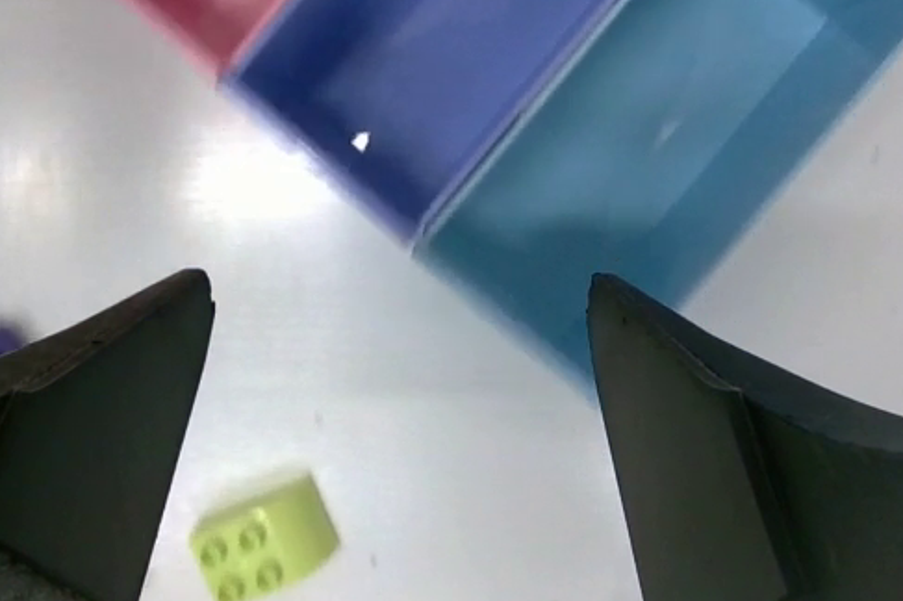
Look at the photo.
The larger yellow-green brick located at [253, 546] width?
Approximately 3.5 centimetres
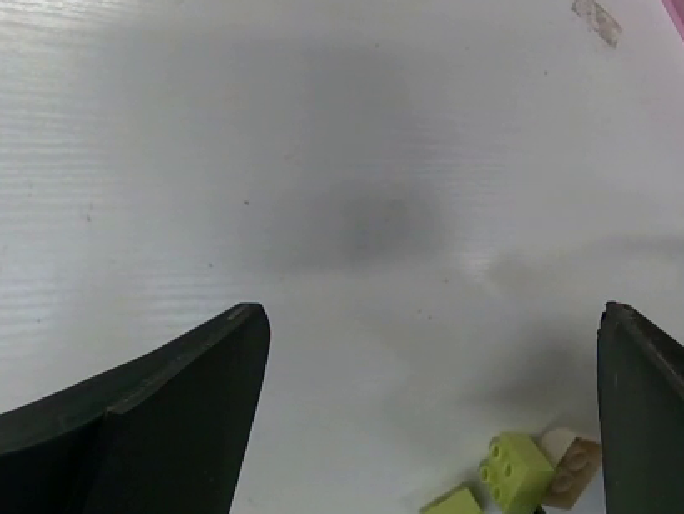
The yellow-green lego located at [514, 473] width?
Approximately 3.4 centimetres
